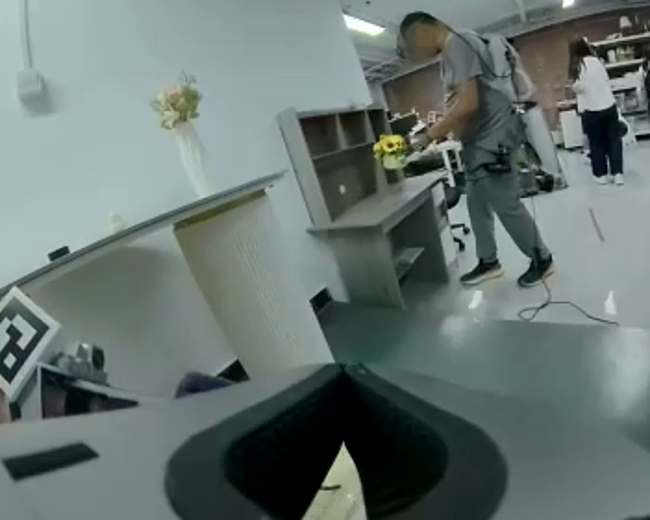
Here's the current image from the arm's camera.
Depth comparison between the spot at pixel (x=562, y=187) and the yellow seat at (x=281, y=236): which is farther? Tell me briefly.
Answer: I'd need a view that shows the yellow seat, and this one doesn't.
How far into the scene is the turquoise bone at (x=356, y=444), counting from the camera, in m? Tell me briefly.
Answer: I'd need a view that shows the turquoise bone, and this one doesn't.
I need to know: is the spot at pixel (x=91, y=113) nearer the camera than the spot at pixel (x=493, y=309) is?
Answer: yes
